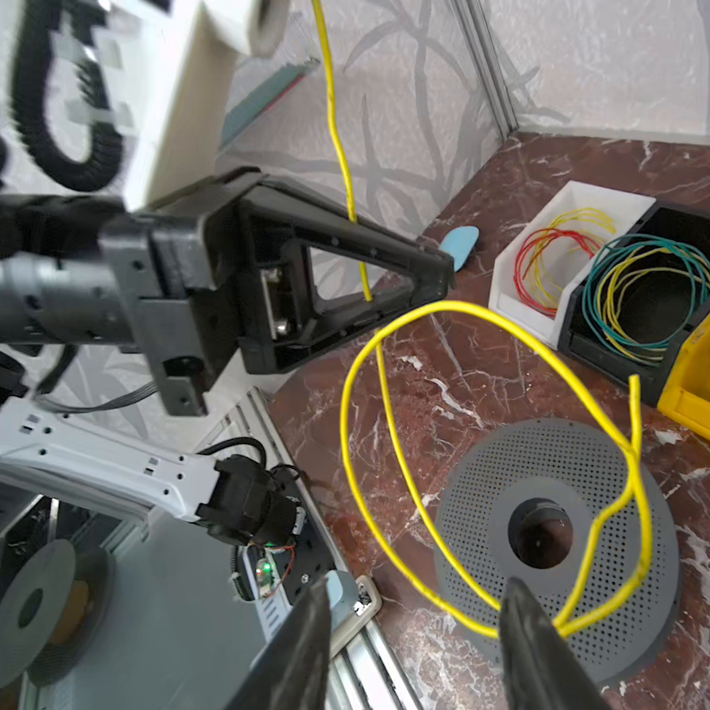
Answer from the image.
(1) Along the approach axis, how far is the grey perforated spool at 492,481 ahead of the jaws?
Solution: about 0.238 m
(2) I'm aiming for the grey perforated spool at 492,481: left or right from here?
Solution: right
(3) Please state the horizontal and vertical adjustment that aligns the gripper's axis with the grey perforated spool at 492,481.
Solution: right by 0.082 m; down by 0.184 m
